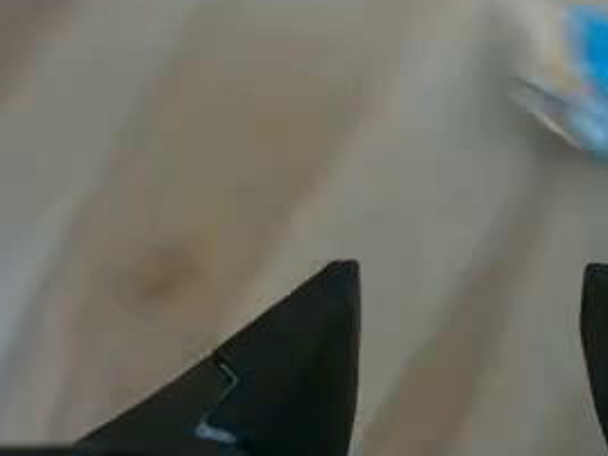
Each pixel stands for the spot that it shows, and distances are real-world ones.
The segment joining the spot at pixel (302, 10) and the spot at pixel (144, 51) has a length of 3 cm.
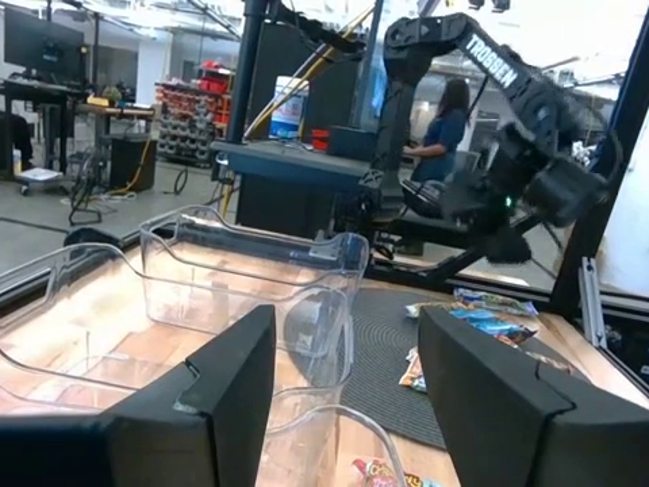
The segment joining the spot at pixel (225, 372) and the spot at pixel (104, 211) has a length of 311 cm.
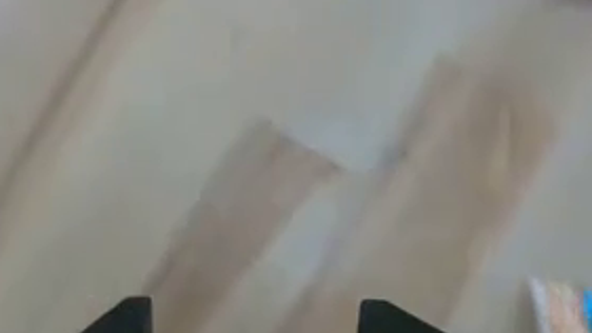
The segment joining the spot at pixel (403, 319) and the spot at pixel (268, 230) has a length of 12 cm.
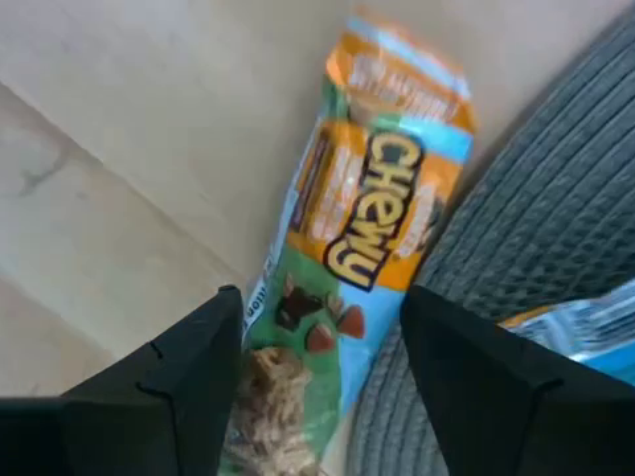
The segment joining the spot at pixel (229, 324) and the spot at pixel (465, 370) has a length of 5 cm.
